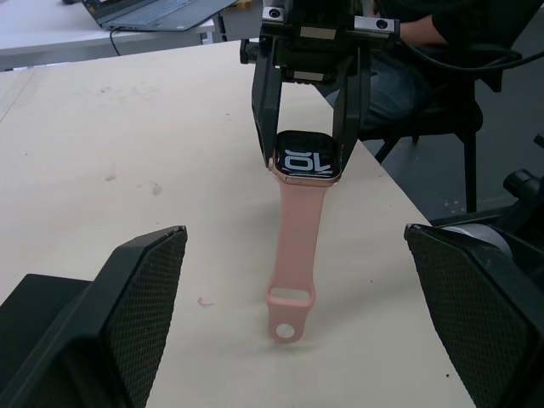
<question>Give the depth of the surface at <520, 281> relative to the camera. [centimetres] Leave out the unit.</question>
<answer>6.3</answer>
<question>How much depth separates the surface at <109, 167> from the surface at <476, 20>? [centimetres] Leave out the unit.</question>
<answer>47.0</answer>
<question>between the surface at <342, 48> and the surface at <19, 372> which is further from camera</question>
<answer>surface at <342, 48></answer>
<question>what depth is the surface at <106, 162> at
[centimetres] Leave out the unit.</question>
<answer>33.6</answer>
<question>Report the depth value at the surface at <279, 347>. [centimetres] Leave out the unit.</question>
<answer>19.0</answer>
